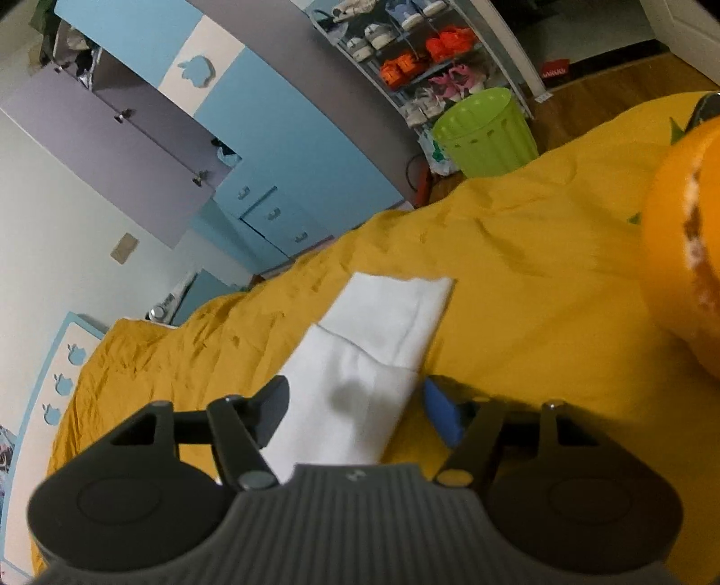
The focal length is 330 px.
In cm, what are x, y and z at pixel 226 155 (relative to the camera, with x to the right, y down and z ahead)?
(-66.3, -74.1, 149.1)

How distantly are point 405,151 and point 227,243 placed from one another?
112.4cm

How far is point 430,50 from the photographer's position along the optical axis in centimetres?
97.2

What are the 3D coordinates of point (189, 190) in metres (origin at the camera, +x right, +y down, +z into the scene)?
(-0.819, -0.551, 1.435)

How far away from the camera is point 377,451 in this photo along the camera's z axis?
143 mm

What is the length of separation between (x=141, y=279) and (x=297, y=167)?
1082 mm

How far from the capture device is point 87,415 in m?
1.023

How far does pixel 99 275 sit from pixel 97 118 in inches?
32.31

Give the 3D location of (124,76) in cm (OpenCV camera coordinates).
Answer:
(-121.1, -117.5, 113.0)

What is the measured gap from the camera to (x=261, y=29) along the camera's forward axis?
2.814 feet

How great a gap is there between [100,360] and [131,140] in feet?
3.381

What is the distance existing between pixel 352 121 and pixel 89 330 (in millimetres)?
1573

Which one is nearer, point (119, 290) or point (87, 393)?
point (87, 393)

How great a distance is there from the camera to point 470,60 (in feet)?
3.290

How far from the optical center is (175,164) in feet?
4.543

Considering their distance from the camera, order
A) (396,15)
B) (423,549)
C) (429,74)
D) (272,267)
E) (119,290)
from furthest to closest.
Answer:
1. (272,267)
2. (119,290)
3. (429,74)
4. (396,15)
5. (423,549)

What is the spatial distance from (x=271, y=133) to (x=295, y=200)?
1.161ft

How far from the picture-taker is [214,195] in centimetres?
150.4

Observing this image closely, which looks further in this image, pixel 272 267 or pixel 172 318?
pixel 272 267

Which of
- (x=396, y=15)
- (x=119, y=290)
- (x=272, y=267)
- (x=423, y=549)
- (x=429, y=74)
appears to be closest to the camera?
(x=423, y=549)

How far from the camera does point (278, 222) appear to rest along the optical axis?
162.3cm

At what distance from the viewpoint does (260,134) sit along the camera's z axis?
3.638 feet

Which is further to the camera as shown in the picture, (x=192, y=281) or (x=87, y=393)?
(x=192, y=281)
